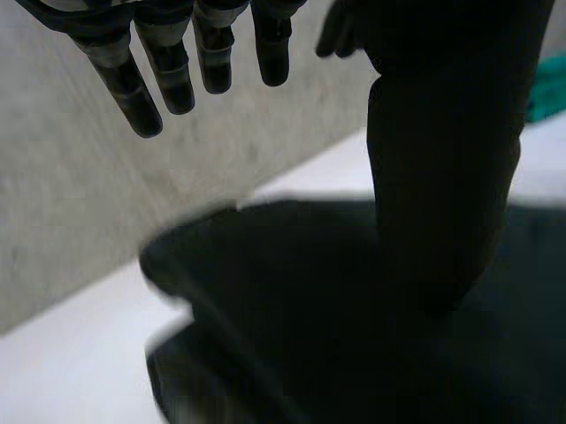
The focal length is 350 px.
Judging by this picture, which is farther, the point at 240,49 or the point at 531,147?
the point at 240,49

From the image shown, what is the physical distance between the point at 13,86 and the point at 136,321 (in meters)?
0.390

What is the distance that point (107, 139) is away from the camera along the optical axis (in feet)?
1.830

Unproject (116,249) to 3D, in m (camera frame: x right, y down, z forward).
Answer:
(-0.285, 0.059, 0.588)

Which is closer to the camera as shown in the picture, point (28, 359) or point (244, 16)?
point (28, 359)

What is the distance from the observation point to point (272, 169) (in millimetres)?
712

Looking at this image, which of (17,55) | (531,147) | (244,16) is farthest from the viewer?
(244,16)

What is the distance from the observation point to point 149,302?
1.373 feet

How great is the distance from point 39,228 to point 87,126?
174 mm

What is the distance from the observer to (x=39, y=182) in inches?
20.52

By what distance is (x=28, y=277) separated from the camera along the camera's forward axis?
20.93 inches

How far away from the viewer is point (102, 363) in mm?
338

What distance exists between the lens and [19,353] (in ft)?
1.443

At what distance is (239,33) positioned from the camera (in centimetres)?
63.6

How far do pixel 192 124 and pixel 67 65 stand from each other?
7.95 inches

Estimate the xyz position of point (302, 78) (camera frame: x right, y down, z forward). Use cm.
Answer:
(3.7, -28.3, 71.4)

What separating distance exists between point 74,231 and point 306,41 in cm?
56.3

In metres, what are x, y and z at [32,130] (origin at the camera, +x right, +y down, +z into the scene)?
(-0.372, -0.125, 0.508)

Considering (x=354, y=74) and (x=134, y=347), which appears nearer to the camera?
(x=134, y=347)

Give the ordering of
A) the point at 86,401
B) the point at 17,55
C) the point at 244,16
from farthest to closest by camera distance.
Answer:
1. the point at 244,16
2. the point at 17,55
3. the point at 86,401

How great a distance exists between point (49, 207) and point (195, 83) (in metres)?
0.311

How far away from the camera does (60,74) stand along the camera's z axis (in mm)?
515

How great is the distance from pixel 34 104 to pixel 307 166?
0.466 meters
